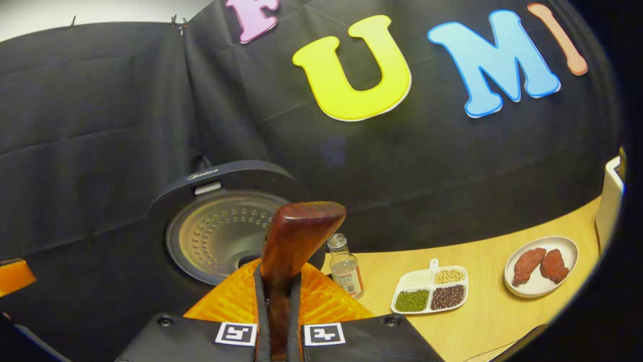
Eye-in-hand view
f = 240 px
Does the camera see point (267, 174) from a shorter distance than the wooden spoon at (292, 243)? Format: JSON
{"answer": false}
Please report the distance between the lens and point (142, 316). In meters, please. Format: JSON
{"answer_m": 0.515}
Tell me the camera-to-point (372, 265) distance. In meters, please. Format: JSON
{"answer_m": 0.604}
